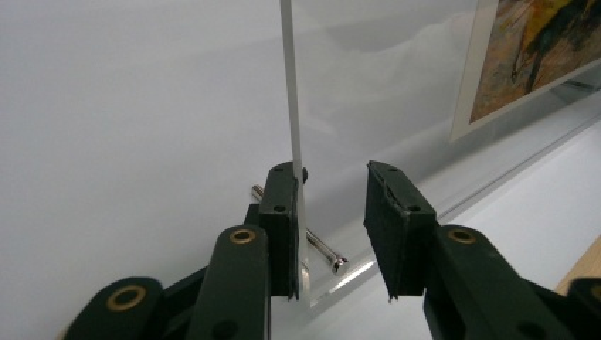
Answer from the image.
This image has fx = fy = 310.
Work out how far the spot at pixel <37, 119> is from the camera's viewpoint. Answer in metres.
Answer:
0.175 metres
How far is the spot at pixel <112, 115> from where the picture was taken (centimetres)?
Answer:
18.6 centimetres
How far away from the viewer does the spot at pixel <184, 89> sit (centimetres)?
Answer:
20.9 centimetres
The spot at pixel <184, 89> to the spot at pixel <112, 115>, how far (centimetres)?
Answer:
4.7 centimetres
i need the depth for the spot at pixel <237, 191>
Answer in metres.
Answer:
0.166 metres
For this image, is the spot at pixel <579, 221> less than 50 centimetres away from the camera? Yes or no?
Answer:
Yes
